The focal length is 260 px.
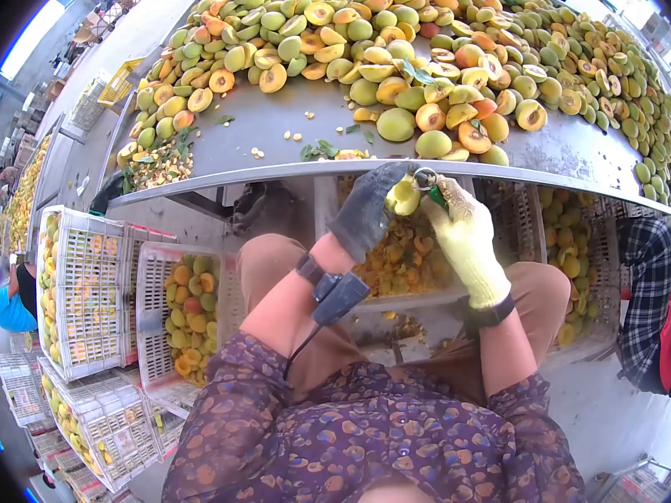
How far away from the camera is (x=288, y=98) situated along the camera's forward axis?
0.487 metres

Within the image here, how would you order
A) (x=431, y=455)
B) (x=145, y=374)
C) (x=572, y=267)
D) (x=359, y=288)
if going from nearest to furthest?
(x=431, y=455) < (x=359, y=288) < (x=572, y=267) < (x=145, y=374)

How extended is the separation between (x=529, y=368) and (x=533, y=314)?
0.267 feet

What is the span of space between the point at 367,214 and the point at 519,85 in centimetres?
48.5

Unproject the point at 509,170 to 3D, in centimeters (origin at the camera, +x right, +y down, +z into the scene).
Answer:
(28.9, -13.9, 34.8)

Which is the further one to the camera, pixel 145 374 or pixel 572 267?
pixel 145 374

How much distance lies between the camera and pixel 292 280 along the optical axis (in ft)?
1.023

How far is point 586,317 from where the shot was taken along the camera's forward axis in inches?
21.04

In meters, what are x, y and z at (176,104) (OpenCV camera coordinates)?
(-0.413, -0.377, 0.492)

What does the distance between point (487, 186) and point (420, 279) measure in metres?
0.458

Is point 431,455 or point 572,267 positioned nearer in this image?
point 431,455

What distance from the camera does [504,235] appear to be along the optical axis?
690mm

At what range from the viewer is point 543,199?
0.590 m

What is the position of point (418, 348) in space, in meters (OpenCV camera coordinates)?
(0.266, 0.315, 0.767)

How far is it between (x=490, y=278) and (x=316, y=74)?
49.8cm

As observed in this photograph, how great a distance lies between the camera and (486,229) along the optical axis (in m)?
0.296

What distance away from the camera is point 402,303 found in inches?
21.27

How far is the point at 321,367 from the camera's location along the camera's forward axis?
1.256 feet

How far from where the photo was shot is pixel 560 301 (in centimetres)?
27.7

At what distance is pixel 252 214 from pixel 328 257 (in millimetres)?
507

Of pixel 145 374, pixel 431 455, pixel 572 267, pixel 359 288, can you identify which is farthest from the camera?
pixel 145 374

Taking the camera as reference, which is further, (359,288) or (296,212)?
(296,212)

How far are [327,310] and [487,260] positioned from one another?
0.688 feet
